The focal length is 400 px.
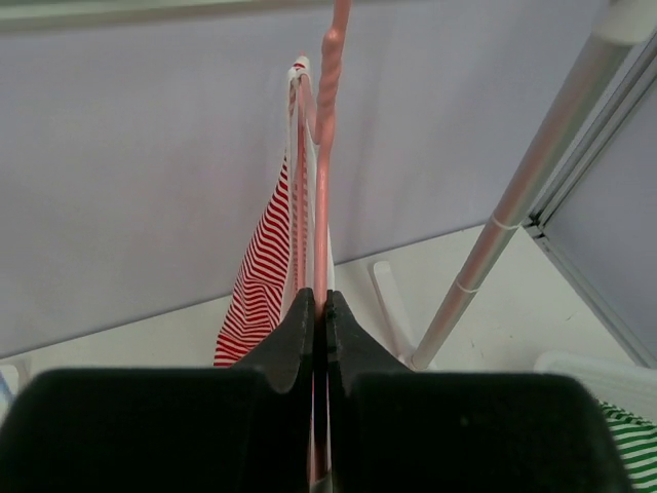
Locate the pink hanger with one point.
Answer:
[326,154]

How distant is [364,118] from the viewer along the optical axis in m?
0.454

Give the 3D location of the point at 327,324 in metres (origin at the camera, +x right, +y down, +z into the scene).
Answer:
(-0.001, 0.020, 0.110)

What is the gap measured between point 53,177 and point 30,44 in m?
0.124

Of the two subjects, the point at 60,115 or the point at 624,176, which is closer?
the point at 60,115

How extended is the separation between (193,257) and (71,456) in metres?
0.531

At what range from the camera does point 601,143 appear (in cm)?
64.1

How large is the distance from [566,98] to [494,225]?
0.349 ft

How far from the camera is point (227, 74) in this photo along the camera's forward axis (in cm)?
35.5

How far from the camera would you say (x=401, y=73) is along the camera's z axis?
42.3 centimetres

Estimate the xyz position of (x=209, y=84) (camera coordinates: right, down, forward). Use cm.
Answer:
(-10.8, -14.8, 35.6)

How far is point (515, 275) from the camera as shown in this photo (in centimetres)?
69.2

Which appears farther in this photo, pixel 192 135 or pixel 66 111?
pixel 192 135

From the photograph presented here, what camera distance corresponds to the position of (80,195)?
0.396 meters

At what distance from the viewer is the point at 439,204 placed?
65.6 centimetres

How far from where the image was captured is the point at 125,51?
31.0cm

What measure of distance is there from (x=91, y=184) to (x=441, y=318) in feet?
1.244

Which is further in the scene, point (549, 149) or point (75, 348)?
point (75, 348)
